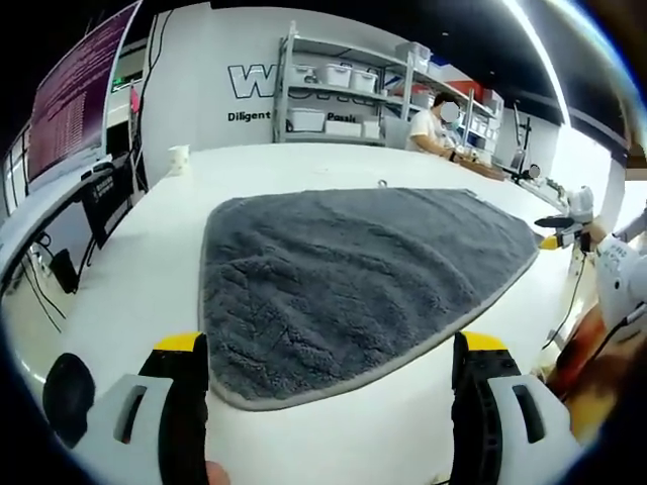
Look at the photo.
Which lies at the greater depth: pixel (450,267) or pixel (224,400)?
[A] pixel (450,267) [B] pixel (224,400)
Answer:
A
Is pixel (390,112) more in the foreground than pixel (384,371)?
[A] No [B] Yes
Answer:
A
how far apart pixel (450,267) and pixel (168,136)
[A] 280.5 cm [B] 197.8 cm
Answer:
A
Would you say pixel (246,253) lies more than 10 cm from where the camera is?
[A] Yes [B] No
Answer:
A
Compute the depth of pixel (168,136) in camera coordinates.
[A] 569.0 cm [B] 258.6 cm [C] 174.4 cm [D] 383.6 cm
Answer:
C
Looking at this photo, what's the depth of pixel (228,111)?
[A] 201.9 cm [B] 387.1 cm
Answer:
A
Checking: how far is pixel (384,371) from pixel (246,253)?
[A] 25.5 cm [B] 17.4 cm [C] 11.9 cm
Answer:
B
